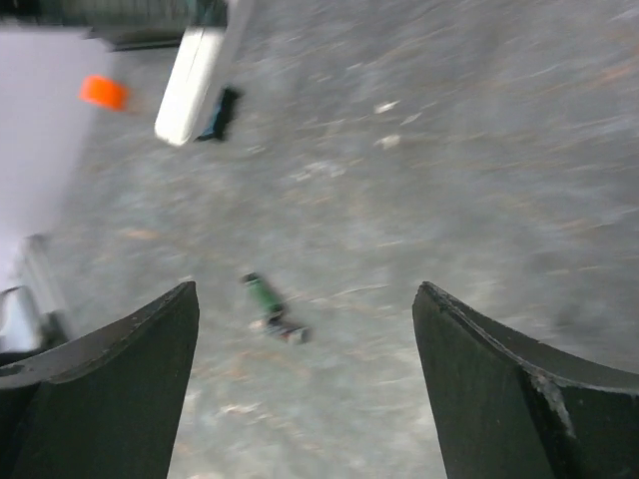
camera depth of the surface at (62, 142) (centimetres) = 67.4
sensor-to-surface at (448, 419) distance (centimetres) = 11.2
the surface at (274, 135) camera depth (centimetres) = 34.2
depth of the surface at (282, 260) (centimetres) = 30.9
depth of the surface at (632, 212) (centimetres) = 18.2
